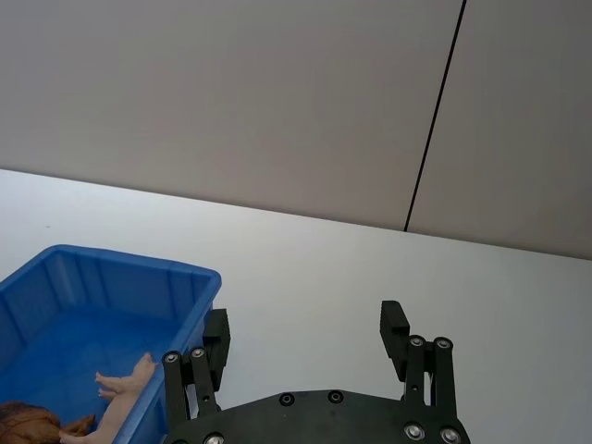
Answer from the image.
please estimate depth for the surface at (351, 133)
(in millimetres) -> About 507 millimetres from the camera.
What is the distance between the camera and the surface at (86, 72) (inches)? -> It's 21.1 inches away.
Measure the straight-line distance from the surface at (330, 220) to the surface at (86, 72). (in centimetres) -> ~42.8 centimetres
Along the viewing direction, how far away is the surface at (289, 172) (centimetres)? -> The depth is 55.5 centimetres.
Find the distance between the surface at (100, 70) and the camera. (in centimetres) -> The depth is 53.2 centimetres.
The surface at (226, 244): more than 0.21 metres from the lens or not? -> Yes.
